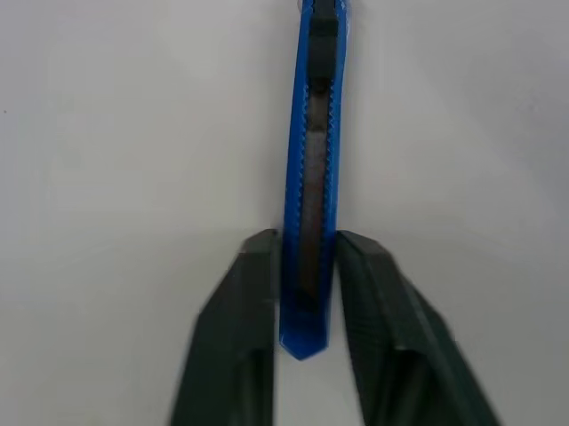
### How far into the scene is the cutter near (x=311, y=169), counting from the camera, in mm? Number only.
98

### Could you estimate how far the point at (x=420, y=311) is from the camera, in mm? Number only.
65

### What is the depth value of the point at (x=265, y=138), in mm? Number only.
106

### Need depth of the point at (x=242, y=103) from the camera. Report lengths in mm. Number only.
108

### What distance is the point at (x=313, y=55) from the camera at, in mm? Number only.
99

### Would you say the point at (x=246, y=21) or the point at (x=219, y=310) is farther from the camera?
point at (x=246, y=21)

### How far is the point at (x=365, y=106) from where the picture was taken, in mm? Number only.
107

